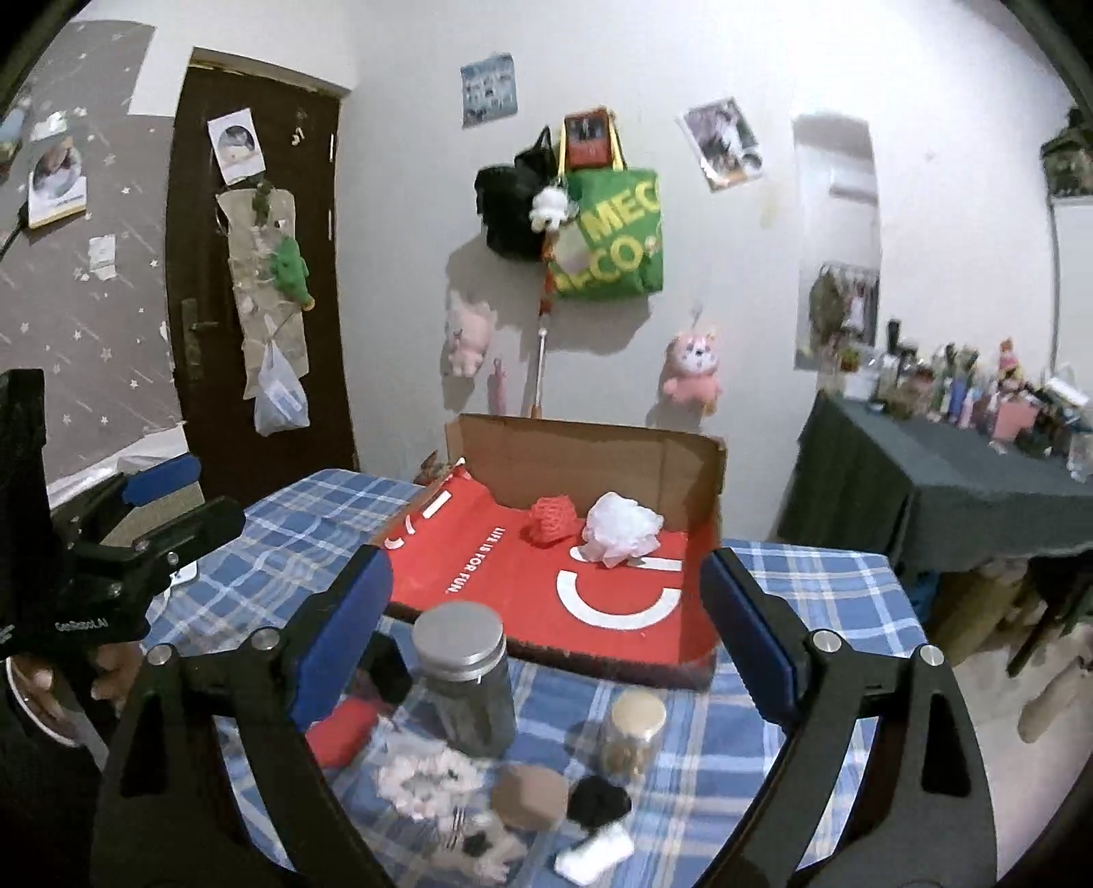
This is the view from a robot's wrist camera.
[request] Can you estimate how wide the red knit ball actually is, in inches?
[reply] 2.5
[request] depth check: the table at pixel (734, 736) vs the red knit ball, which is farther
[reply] red knit ball
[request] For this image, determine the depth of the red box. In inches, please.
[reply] 15.6
